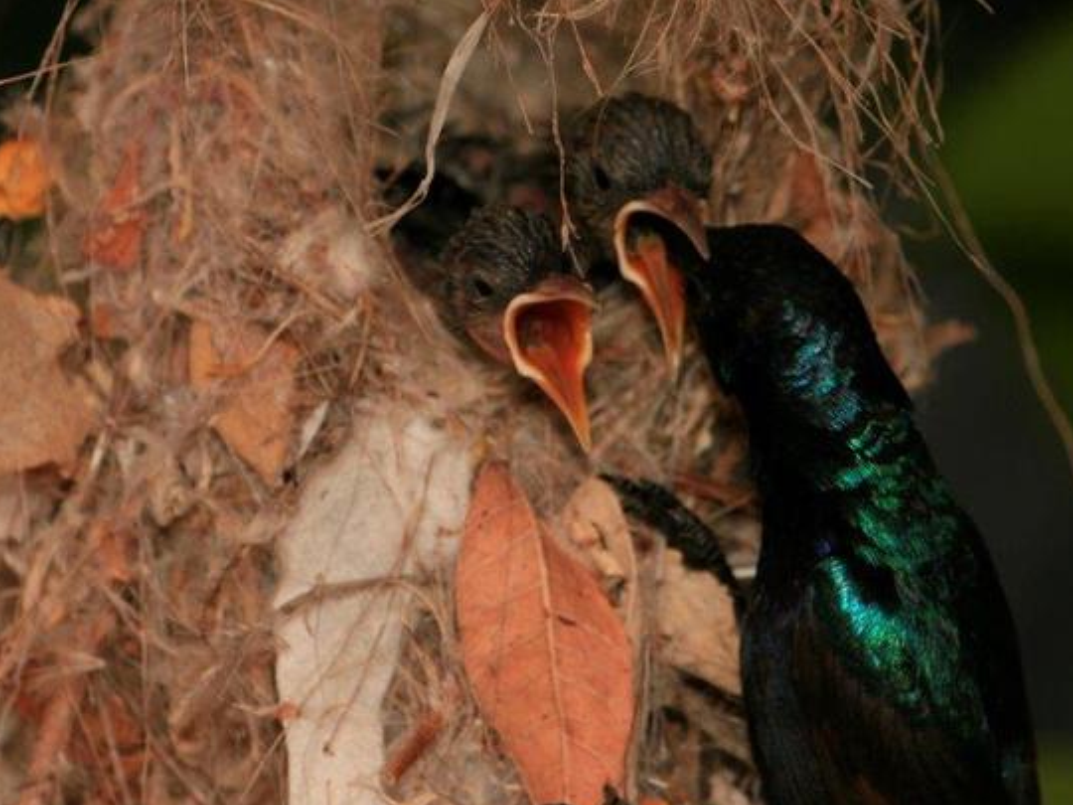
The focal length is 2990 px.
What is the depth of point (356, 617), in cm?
24.1
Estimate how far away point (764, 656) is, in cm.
24.8
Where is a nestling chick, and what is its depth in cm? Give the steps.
Location: (640, 197)
Edges: (622, 96), (668, 362)
Size in pixels = √((668 − 622)² + (362 − 96)²) = 270 px
Real size ≈ 2.4 cm
Distance from the camera = focal length × real size ÷ size in pixels = 2990 × 2.4 ÷ 270 = 26.6 cm
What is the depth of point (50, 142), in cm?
25.8
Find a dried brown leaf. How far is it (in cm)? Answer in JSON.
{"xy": [541, 650], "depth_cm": 23.8}
